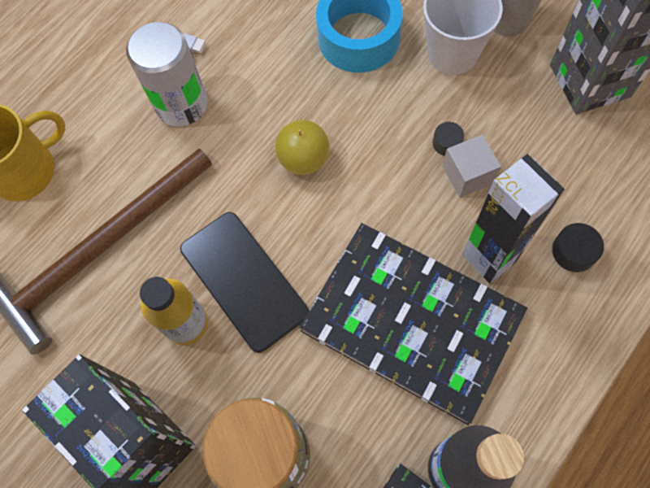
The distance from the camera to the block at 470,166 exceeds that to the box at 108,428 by 0.194 metres.
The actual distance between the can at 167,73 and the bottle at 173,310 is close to 0.260 metres.
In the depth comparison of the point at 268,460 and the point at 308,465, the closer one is the point at 268,460.
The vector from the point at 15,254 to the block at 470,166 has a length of 0.529 metres.
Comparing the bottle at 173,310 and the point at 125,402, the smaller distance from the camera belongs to the point at 125,402.
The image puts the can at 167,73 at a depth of 0.746 metres.
